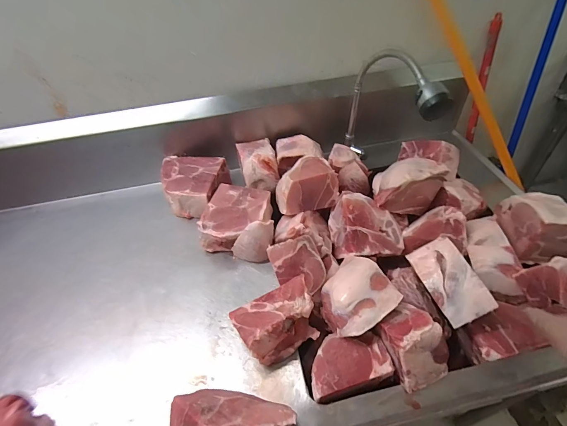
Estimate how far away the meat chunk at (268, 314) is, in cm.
52.7
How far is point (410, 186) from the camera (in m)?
0.675
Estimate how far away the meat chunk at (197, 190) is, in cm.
77.5
